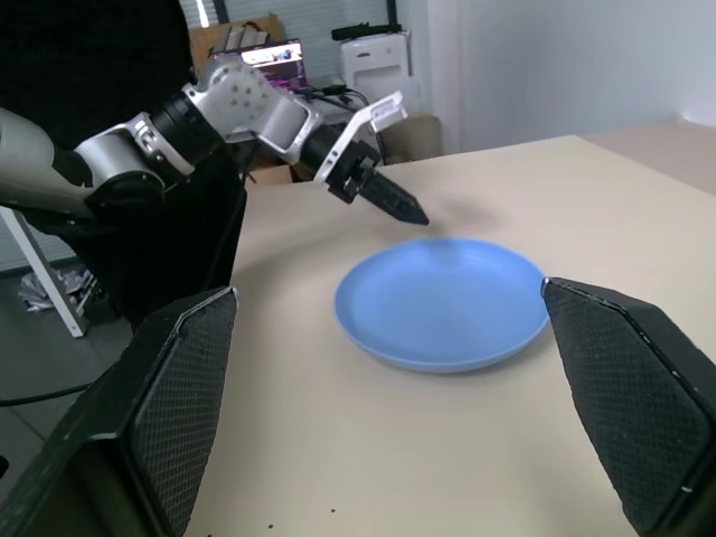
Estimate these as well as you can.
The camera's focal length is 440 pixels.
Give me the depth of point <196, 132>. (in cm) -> 40.8 centimetres
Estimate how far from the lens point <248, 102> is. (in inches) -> 16.3 inches
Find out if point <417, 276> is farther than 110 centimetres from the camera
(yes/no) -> No
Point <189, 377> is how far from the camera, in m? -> 0.072 metres
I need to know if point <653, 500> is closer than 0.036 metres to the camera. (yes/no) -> No
